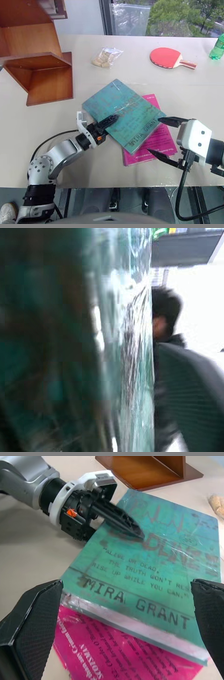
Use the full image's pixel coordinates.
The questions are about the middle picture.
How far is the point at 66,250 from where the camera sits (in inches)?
2.22

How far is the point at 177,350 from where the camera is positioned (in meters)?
0.090

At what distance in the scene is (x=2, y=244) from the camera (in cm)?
5.4

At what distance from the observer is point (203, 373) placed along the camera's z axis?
7.6cm

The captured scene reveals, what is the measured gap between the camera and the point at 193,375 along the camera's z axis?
7.9 cm

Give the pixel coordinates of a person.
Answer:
(166, 315)
